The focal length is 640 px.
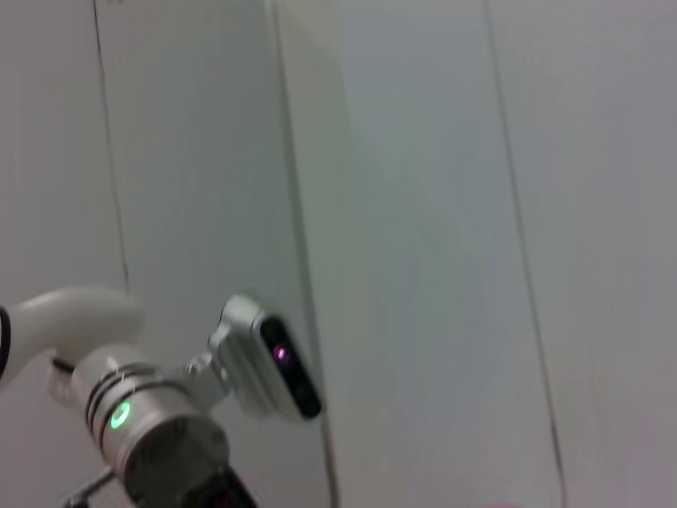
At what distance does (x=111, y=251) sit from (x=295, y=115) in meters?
0.477

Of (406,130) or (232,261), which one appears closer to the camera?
(406,130)

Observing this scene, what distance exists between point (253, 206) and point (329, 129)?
0.357 metres

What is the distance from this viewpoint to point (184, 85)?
4.521ft

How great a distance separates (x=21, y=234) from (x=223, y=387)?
109.3 cm

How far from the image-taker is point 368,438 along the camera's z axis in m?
1.067

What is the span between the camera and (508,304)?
0.640m

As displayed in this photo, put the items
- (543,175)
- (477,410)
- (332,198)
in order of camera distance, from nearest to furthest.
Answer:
(543,175) < (477,410) < (332,198)

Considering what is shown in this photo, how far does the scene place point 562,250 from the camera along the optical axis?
0.558 m

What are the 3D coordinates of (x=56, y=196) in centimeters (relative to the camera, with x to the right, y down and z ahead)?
(-59.9, -12.5, 133.9)

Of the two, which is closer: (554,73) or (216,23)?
(554,73)

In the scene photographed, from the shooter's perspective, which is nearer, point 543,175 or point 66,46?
point 543,175

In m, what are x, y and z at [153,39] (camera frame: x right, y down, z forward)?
(-0.410, -0.463, 1.380)

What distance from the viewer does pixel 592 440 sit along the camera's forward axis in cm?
55.5

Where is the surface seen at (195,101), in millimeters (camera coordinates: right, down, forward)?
(-323, -333, 1378)

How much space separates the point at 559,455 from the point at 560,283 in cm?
16.5

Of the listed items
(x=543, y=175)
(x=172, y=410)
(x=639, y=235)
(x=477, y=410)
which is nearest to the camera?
(x=172, y=410)

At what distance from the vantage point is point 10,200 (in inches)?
52.32

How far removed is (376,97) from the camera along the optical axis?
86.3 centimetres

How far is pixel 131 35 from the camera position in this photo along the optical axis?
137.6cm

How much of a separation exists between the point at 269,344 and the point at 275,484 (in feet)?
3.526

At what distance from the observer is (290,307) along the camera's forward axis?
53.94 inches

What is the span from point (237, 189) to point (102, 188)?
27.8 centimetres
